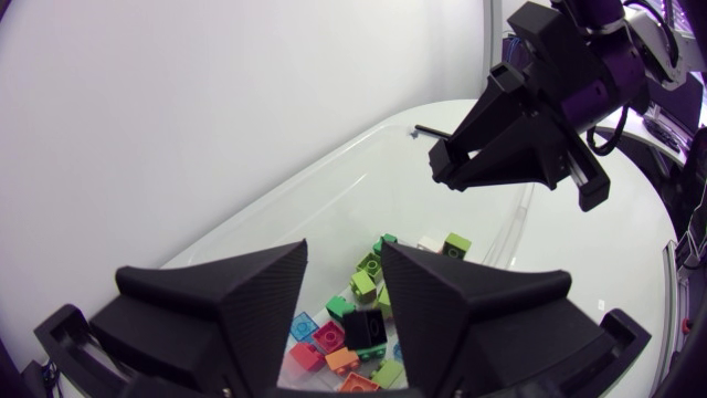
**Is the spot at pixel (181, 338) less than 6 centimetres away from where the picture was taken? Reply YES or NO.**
YES.

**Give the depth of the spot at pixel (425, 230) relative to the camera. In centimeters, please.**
33.3

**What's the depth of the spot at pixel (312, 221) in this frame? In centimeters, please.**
24.8

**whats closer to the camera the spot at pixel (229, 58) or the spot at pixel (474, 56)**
spot at pixel (229, 58)

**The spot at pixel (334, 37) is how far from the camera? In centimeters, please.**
50.5

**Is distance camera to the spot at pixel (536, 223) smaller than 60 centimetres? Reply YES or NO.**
YES.

